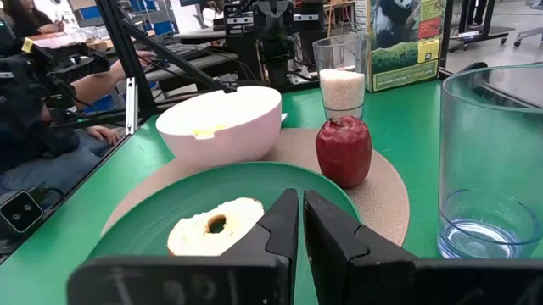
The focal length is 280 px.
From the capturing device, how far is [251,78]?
1.100 metres

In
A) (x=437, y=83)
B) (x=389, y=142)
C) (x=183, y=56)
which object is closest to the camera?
(x=389, y=142)

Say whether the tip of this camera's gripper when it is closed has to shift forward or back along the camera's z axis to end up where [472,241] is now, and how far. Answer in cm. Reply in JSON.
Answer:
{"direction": "forward", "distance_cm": 8.8}

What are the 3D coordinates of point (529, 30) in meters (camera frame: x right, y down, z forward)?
(3.488, -1.718, 3.776)

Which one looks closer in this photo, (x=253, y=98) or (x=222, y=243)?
(x=222, y=243)

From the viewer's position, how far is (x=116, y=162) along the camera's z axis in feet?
1.718

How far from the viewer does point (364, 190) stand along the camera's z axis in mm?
331

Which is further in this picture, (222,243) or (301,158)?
(301,158)

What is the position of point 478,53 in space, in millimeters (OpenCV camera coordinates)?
(2668, -1342, 3599)

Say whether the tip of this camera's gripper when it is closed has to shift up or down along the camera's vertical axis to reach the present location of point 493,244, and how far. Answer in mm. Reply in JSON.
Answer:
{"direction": "down", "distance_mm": 42}

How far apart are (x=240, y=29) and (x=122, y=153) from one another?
0.340m

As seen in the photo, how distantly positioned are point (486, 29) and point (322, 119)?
181.97 inches

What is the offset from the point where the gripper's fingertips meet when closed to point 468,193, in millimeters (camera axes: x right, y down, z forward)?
(121, 8, 78)

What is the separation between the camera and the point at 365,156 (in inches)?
12.13

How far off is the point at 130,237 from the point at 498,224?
1.020 ft

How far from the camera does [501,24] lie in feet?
13.862

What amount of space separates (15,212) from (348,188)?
424mm

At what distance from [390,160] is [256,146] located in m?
0.184

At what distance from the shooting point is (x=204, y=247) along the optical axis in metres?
0.249

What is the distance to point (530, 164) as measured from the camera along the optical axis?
0.151m

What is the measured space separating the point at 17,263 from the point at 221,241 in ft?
0.867

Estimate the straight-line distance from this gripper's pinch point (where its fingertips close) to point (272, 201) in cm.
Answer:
21.2

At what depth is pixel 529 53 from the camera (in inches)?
129.54

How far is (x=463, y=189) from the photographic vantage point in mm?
188

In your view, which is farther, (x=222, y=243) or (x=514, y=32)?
(x=514, y=32)

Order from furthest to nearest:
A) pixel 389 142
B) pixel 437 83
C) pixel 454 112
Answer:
pixel 437 83, pixel 389 142, pixel 454 112

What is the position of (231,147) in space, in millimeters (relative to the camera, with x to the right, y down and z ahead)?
(-55, -10, 345)
